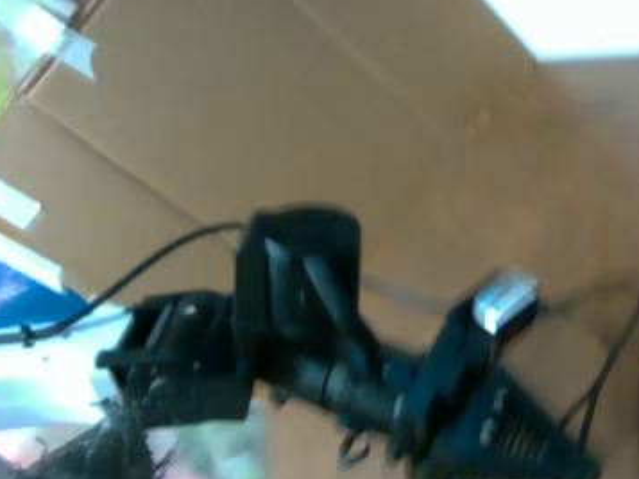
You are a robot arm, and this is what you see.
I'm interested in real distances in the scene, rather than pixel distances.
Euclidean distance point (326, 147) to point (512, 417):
30 inches
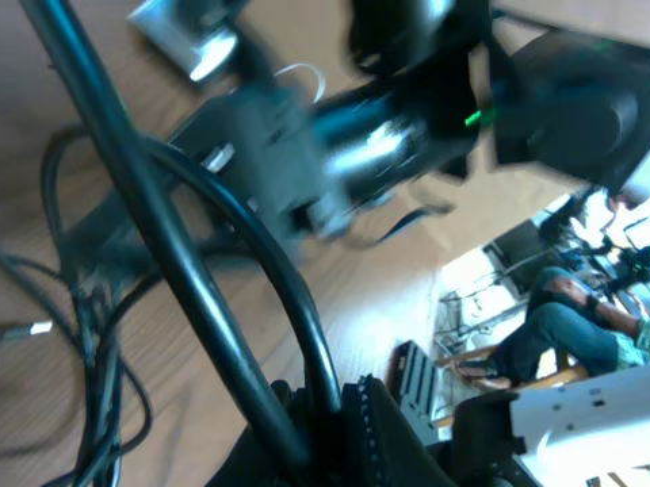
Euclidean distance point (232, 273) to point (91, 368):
7 inches
